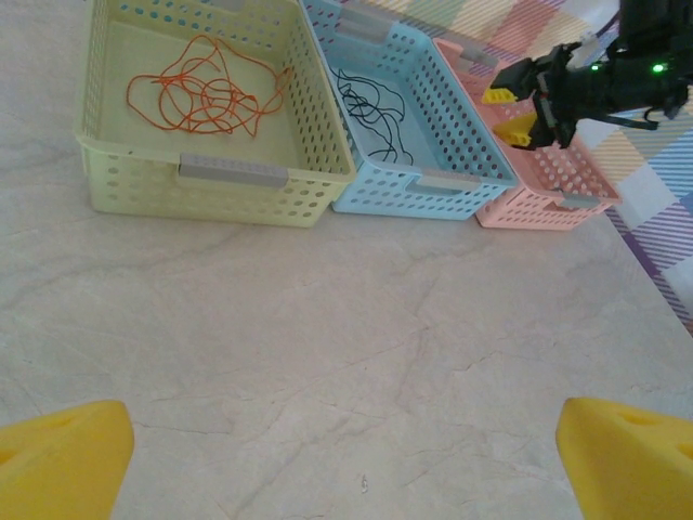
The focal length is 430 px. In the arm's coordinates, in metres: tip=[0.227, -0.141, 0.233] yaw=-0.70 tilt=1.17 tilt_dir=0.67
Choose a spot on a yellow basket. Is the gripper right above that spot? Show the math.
Yellow basket: pixel (279, 178)
Spot straight below the gripper: below the image
Gap right in the image ~ 0.008 m
Gap up in the image ~ 0.221 m
Image right, in the arm's axes = (cos(yaw), sin(yaw)) = (cos(-0.70), sin(-0.70)) = (0.765, -0.644)
Image up, in the arm's axes = (-sin(yaw), cos(yaw)) = (0.644, 0.765)
Move = gap right * image right + gap up * image up = 0.008 * (0.765, -0.644) + 0.221 * (0.644, 0.765) = (0.148, 0.164) m
New position = tip + move = (0.227, -0.141) + (0.148, 0.164) = (0.375, 0.023) m
Distance to move = sqrt(0.148**2 + 0.164**2) = 0.221 m
Lined up (within 0.02 m)? 0.221 >= 0.02, so no
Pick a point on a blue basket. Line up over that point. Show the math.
Blue basket: pixel (434, 192)
Spot straight below the gripper: below the image
Gap right in the image ~ 0.180 m
Gap up in the image ~ 0.307 m
Image right, in the arm's axes = (cos(yaw), sin(yaw)) = (cos(-0.70), sin(-0.70)) = (0.765, -0.644)
Image up, in the arm's axes = (-sin(yaw), cos(yaw)) = (0.644, 0.765)
Move = gap right * image right + gap up * image up = 0.180 * (0.765, -0.644) + 0.307 * (0.644, 0.765) = (0.335, 0.119) m
New position = tip + move = (0.227, -0.141) + (0.335, 0.119) = (0.562, -0.022) m
Distance to move = sqrt(0.335**2 + 0.119**2) = 0.356 m
Lined up already (within 0.02 m)? 0.356 >= 0.02, so no
